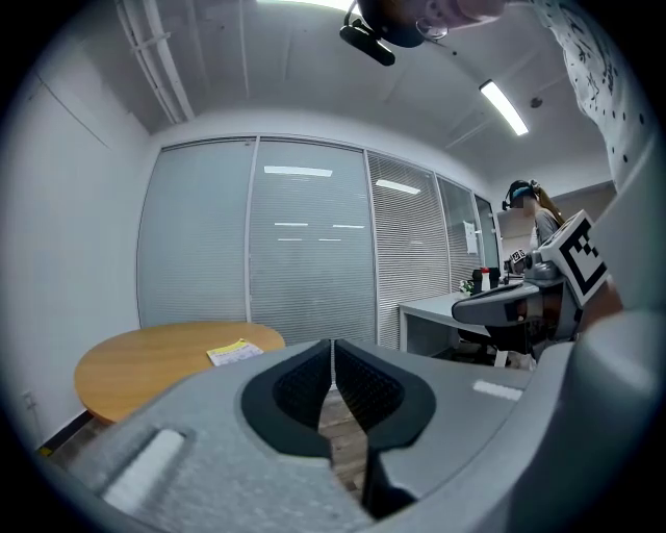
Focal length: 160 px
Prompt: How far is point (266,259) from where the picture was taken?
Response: around 117 cm

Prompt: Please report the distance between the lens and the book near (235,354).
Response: around 52 cm

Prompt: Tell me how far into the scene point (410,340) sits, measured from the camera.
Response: around 145 cm

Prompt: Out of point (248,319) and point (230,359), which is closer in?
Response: point (230,359)

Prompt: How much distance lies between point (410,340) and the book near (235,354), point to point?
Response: around 158 cm

